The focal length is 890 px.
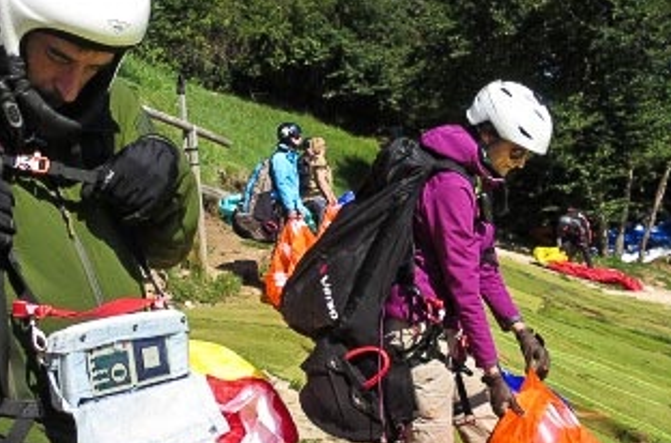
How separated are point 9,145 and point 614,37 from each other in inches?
776

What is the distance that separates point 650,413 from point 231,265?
13.7 ft

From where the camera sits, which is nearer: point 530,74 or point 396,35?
point 530,74

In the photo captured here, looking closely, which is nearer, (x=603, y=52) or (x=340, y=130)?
(x=603, y=52)

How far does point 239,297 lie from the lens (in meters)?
8.07

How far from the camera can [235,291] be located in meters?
8.17

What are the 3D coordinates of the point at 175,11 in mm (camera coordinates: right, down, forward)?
(-5092, -6653, 28325)

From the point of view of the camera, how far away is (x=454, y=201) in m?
3.13

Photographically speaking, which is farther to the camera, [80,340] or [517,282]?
[517,282]

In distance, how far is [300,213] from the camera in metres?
8.04

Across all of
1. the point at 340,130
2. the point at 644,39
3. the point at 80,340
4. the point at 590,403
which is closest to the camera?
the point at 80,340

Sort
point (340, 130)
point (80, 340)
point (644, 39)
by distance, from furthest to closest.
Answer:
point (340, 130) > point (644, 39) > point (80, 340)

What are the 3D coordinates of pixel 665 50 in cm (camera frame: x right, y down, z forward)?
(739, -383, 2014)

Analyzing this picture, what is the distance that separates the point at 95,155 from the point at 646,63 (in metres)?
20.1

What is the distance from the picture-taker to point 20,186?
1.75 meters

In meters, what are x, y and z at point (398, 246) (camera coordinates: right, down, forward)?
(0.23, 0.09, 3.21)

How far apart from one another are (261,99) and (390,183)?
3108 cm

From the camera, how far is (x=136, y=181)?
5.91ft

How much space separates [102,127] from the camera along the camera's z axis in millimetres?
1914

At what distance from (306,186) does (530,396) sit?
19.9 feet

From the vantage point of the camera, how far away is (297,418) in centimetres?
505

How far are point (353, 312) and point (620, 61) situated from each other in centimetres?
1860

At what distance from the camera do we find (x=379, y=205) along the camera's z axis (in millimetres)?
3244
